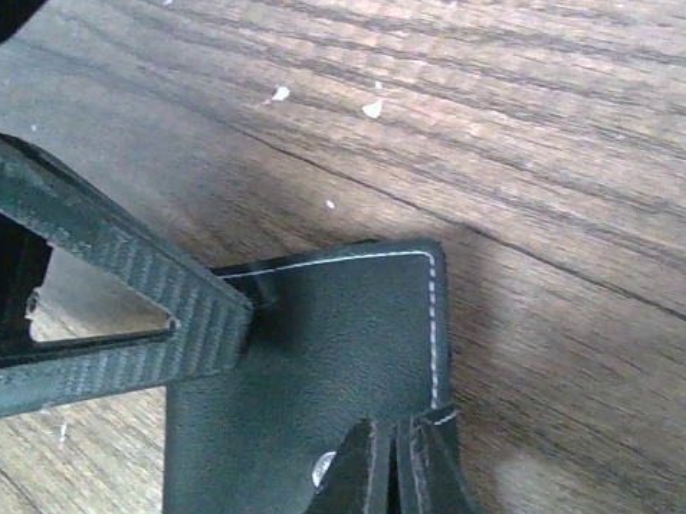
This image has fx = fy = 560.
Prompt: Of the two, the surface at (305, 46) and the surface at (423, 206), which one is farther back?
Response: The surface at (305, 46) is further away.

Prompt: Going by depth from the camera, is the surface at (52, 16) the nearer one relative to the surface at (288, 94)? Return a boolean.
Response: False

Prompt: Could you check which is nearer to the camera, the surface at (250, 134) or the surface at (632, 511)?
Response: The surface at (632, 511) is in front.

